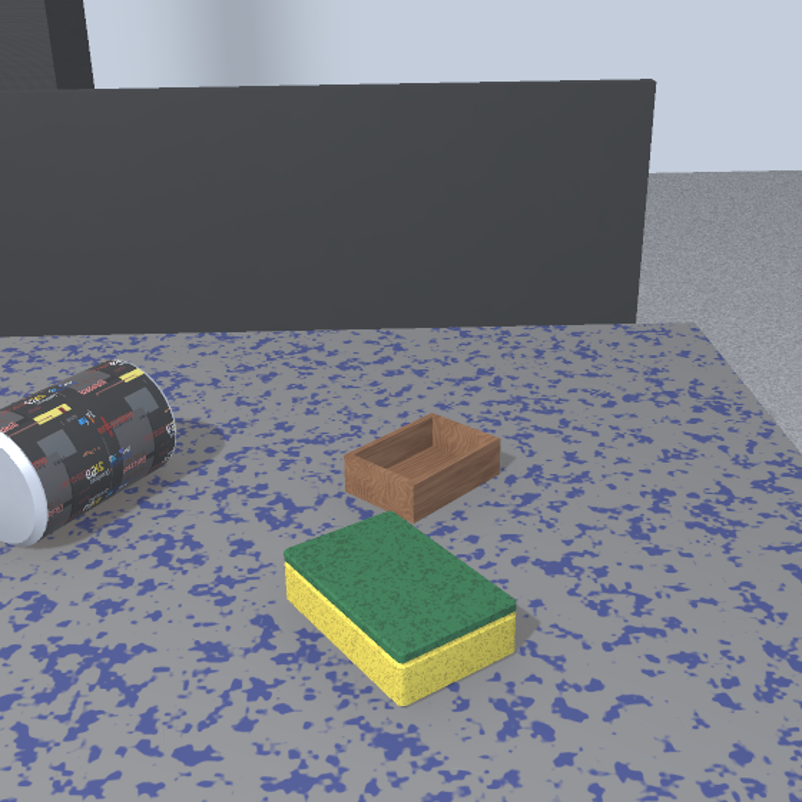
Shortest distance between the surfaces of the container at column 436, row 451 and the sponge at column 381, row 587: 37 mm
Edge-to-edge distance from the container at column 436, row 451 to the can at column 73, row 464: 103 mm
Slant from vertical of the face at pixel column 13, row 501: 0 degrees
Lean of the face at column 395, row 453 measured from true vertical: 0 degrees
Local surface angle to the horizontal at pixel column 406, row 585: 0 degrees
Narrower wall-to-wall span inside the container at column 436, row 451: 48 mm
